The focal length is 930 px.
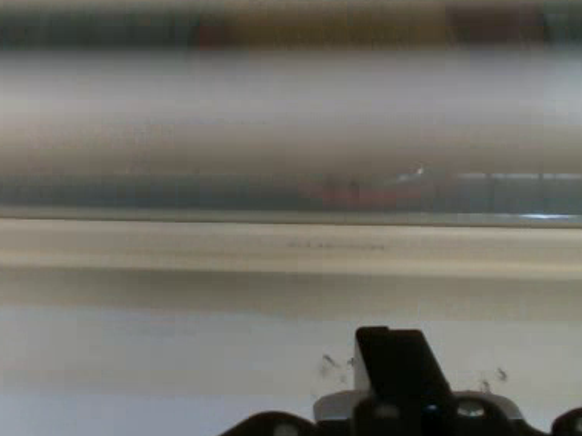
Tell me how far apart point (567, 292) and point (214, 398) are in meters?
0.18

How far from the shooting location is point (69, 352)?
1.539 feet

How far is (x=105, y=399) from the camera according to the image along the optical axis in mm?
452

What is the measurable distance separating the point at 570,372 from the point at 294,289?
5.45 inches

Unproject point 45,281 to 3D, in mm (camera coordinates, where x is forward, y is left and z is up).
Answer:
(496, 133, -35)

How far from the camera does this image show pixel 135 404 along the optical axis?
44.9cm

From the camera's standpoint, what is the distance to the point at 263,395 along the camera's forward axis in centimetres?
45.0

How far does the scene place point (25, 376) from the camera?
462mm

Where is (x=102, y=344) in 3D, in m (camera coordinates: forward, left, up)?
(0.471, 0.097, -0.065)

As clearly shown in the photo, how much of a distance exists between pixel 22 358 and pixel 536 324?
0.26m

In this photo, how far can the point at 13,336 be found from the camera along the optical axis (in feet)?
1.56

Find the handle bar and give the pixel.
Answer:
(226,102)

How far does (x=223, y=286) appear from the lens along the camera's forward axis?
489 millimetres

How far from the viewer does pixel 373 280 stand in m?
0.49

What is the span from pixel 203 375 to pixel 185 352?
0.054ft
